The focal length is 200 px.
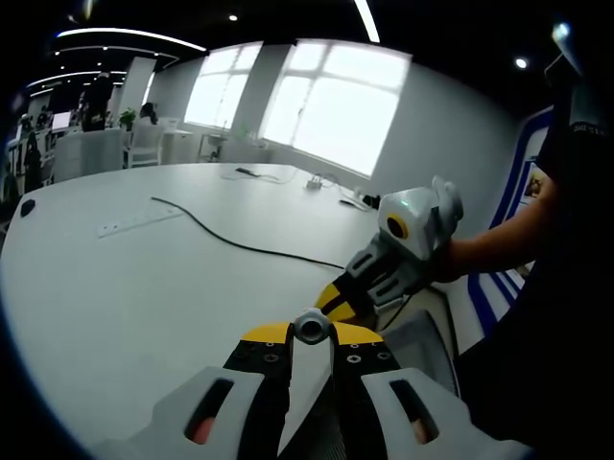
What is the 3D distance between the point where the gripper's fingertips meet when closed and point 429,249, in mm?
127

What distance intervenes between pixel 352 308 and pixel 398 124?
8.278 feet

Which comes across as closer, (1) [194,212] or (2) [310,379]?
(2) [310,379]

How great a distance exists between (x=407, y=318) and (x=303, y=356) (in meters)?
0.177

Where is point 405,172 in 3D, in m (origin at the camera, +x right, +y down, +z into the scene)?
(1.131, -0.724, 2.169)

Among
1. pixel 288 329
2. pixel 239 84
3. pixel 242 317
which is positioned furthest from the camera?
pixel 239 84

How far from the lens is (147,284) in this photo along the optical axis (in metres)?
0.284

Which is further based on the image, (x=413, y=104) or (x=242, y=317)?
(x=413, y=104)

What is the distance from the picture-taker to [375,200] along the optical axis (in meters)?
1.655

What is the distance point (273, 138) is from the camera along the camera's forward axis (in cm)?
285.9

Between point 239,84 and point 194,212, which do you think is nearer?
point 194,212

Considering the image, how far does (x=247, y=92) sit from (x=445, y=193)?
371.6 cm

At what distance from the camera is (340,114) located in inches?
92.67

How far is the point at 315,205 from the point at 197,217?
2.153 feet

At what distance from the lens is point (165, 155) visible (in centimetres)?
268.4

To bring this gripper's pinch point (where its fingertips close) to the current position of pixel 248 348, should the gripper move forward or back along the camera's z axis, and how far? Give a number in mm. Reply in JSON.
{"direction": "back", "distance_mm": 39}

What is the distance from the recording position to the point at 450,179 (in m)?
1.934

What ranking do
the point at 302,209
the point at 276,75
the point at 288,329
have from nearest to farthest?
the point at 288,329
the point at 302,209
the point at 276,75

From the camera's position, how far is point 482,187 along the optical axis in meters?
1.756

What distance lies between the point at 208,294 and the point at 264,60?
3.798 m

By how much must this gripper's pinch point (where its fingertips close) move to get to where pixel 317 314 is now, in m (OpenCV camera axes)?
(0.000, -0.007, 0.005)

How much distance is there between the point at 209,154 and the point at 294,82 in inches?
72.62

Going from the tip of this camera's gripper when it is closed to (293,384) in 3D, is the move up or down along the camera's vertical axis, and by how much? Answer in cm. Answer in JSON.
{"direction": "down", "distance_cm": 16.7}

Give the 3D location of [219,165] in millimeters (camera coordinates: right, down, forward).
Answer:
(-634, -466, 1252)

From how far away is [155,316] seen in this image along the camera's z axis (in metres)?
0.241

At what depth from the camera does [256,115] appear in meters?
2.800

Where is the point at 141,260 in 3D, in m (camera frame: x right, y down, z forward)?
(-0.367, 0.060, 0.324)
